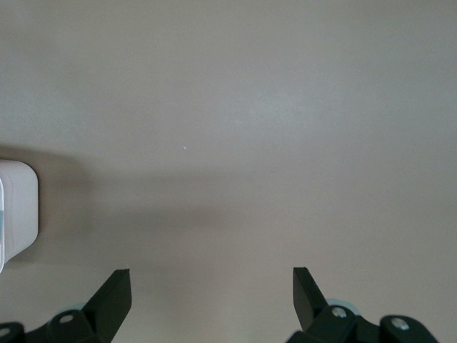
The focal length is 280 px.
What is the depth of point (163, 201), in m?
0.613
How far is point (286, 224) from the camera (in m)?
0.620
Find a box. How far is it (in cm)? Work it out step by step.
Pixel: (18, 207)
Opposite edges: (19, 161), (19, 252)
Size in pixels = 252 − 161 = 91 px
Real size ≈ 18.3 cm
Depth = focal length × real size ÷ size in pixels = 280 × 18.3 ÷ 91 = 56.3 cm
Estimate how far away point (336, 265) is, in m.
0.632
